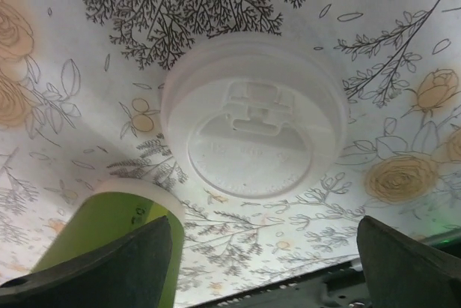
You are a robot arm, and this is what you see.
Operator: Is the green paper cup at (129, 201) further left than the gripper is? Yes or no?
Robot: Yes.
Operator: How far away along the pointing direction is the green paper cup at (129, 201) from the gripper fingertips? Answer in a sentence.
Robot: That'd be 28 mm.
